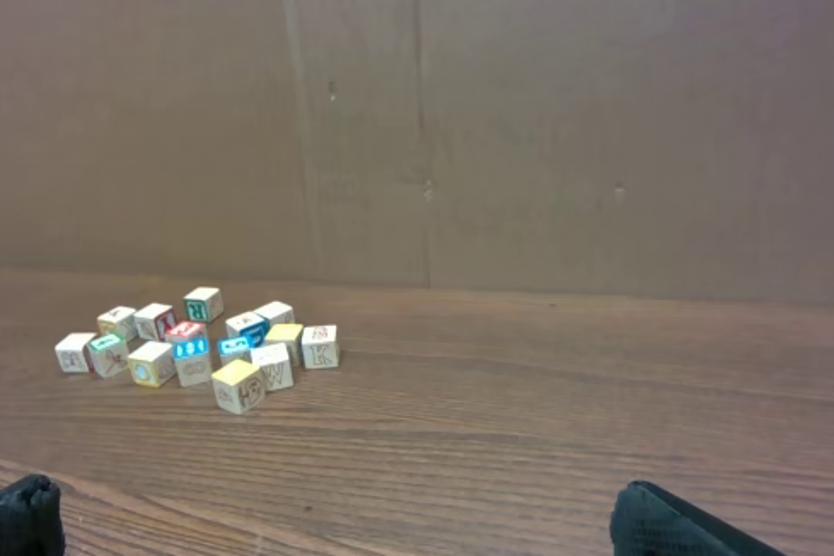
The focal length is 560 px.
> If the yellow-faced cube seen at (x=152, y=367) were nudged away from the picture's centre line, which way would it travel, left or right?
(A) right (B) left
B
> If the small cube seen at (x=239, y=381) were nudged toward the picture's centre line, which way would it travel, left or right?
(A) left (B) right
B
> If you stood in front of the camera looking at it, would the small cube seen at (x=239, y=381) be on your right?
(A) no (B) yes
B
